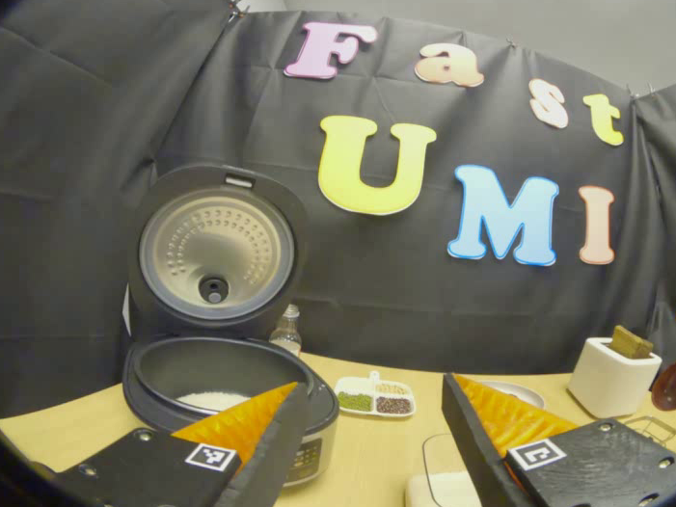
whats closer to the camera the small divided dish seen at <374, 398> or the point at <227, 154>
the small divided dish seen at <374, 398>
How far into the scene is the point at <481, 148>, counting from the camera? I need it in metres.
0.854 m
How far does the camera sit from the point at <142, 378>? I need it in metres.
0.244 m
